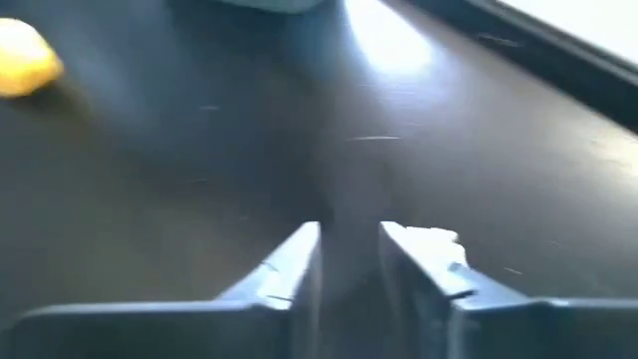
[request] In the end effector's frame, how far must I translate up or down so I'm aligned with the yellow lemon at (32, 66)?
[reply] It's 5.2 centimetres up.
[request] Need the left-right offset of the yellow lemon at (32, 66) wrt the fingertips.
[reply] About 22.6 centimetres left, I think.
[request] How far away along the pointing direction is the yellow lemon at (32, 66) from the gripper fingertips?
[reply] 15.5 centimetres ahead.
